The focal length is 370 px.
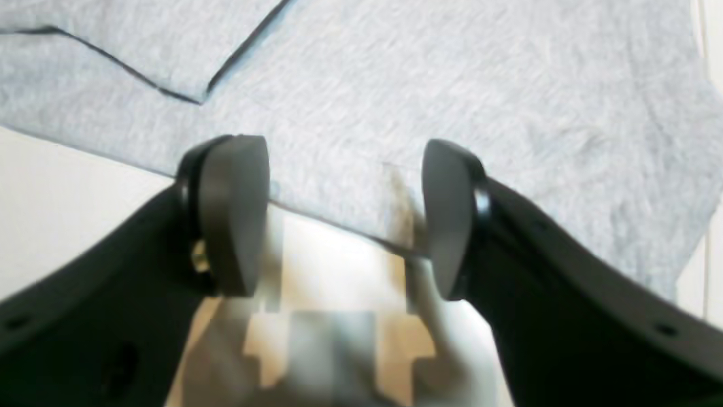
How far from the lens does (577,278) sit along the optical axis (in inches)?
2.47

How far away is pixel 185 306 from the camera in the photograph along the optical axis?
0.274 ft

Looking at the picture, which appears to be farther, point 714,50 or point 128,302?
point 714,50

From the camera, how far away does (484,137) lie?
0.15m

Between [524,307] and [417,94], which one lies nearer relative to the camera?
[524,307]

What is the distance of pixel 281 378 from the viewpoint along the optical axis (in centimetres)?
15.0

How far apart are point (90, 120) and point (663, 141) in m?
0.24

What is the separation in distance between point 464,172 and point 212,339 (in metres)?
0.12

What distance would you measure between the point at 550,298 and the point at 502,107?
109mm

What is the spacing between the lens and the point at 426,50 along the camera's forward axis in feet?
0.53

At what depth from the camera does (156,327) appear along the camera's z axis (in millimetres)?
73

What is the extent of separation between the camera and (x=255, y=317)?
15.3 cm

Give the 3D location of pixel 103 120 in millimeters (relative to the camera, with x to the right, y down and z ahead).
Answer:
(-117, -38, 161)

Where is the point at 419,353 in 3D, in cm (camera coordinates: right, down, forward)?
(2.2, 5.9, 14.9)

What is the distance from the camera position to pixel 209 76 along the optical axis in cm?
15.2

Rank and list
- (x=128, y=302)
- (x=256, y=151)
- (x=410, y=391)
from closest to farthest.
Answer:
(x=128, y=302), (x=256, y=151), (x=410, y=391)

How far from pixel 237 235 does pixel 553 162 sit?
0.12 metres

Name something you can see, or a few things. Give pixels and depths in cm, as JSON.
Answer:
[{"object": "pale table", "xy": [8, 207], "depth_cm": 16.2}]
